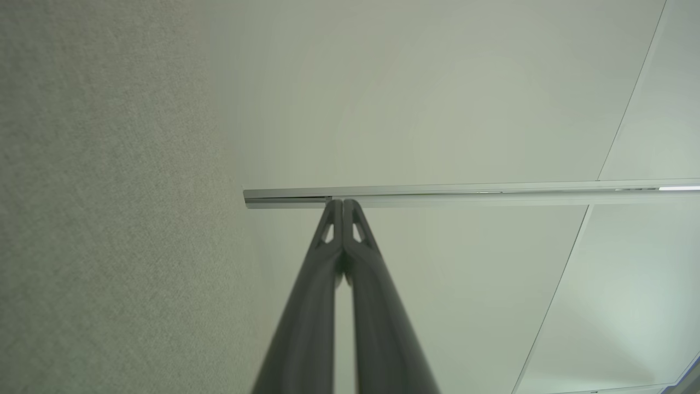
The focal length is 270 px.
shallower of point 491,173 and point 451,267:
Point 491,173
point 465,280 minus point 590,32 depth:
29.9cm
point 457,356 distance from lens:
105.7cm
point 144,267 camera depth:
20.1cm
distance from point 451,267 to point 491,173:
33.3cm
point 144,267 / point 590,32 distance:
91.5cm
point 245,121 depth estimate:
67.1cm
